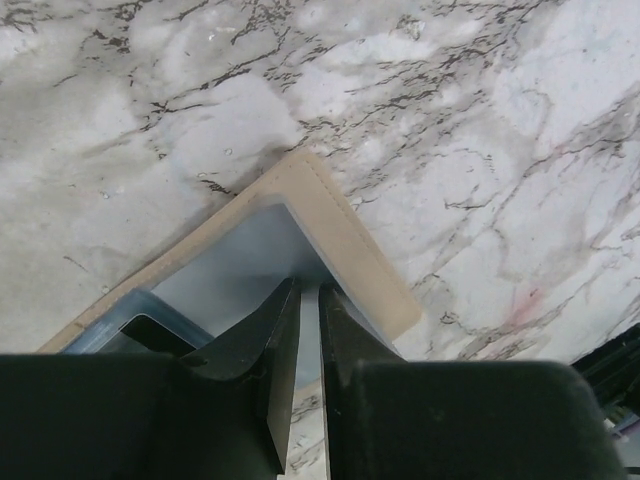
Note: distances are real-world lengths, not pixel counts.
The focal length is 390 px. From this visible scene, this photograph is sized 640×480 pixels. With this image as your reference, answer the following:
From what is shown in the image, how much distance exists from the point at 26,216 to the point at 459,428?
0.439 feet

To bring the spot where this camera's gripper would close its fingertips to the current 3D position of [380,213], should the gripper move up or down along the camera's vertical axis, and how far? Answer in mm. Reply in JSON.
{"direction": "up", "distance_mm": 32}

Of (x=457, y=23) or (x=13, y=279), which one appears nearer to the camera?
(x=13, y=279)

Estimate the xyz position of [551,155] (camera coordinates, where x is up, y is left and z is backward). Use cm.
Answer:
(4.6, -11.9, -20.1)

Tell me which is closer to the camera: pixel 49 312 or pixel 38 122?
pixel 38 122

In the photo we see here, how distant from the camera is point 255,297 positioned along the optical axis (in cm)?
16.1

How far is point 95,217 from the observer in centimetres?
12.5

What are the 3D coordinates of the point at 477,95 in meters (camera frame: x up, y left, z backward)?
(0.064, -0.066, -0.166)

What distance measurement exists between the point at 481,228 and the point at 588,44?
0.096 m

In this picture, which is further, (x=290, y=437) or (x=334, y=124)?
(x=290, y=437)

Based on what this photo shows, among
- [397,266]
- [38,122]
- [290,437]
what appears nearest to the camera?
[38,122]

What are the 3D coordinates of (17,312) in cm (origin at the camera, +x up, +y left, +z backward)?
(-2.2, 10.0, -12.7)

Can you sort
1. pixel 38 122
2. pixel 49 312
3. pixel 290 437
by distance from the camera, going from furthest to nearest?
pixel 290 437
pixel 49 312
pixel 38 122

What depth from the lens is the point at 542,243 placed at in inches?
9.10

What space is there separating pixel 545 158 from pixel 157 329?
0.657ft

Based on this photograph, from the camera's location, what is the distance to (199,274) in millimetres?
147

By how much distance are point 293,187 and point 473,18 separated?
0.096 m

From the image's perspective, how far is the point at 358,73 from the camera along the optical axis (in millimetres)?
140

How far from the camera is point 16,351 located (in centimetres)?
13.2

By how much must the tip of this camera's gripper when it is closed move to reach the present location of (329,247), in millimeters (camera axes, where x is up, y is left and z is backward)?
(18, -9, -13)

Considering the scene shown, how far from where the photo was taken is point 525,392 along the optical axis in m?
0.031

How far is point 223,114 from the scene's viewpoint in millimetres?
127

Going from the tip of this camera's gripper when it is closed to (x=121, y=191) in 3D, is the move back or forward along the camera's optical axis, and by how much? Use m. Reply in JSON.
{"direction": "back", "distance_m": 0.025}

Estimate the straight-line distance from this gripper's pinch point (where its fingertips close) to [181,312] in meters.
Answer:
0.049

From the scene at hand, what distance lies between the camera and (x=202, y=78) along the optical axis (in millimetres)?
120

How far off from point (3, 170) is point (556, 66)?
0.217 meters

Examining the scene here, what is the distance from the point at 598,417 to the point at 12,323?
0.519 ft
